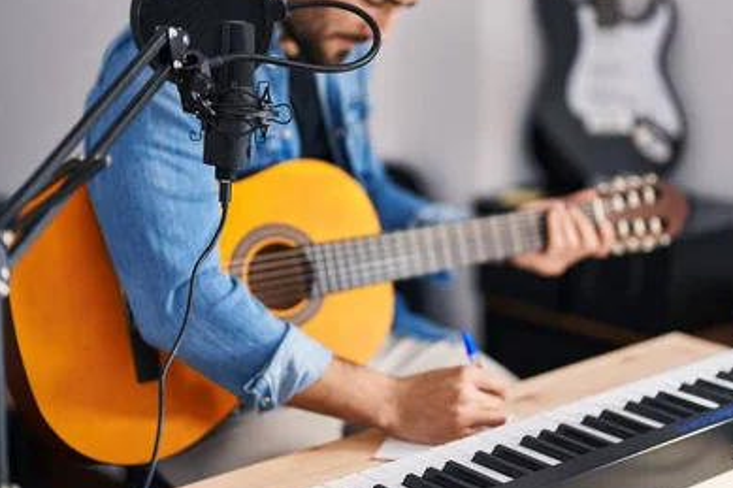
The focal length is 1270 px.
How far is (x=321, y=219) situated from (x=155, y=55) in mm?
978

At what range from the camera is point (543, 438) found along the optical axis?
1434 millimetres

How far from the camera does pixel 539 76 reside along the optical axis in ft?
11.0

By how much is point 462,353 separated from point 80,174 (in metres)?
1.43

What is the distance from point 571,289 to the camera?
3.03 metres

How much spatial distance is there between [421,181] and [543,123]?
387 mm

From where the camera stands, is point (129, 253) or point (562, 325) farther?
point (562, 325)

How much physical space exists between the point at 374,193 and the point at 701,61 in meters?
1.22

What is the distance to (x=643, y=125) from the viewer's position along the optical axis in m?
3.25

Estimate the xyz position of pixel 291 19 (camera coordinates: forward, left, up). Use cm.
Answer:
(195, 12, 34)

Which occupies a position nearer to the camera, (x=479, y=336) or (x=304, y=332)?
(x=304, y=332)

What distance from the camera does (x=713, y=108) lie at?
321 centimetres

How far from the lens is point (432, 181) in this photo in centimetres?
346

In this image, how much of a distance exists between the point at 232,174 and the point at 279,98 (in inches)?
37.4

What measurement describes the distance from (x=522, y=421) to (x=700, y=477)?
210 mm

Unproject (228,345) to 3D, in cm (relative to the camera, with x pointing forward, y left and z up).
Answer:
(170, 18, -13)

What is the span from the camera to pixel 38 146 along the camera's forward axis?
11.7 ft

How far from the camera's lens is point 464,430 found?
1574 millimetres

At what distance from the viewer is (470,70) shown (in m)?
3.26

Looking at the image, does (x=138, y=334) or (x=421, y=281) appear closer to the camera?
(x=138, y=334)

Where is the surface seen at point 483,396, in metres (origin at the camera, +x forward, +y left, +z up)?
(1.61, -0.15, -0.19)
